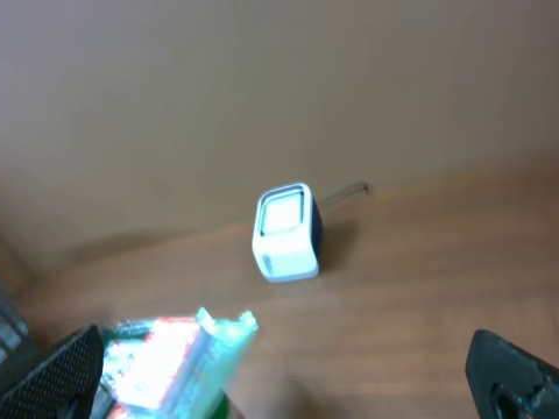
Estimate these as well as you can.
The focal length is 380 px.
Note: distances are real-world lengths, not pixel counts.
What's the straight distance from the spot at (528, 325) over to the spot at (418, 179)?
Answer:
32.1 cm
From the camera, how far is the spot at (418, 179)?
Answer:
62.3 cm
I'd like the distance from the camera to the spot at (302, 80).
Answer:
58.1 cm
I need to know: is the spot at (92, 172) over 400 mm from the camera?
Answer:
yep
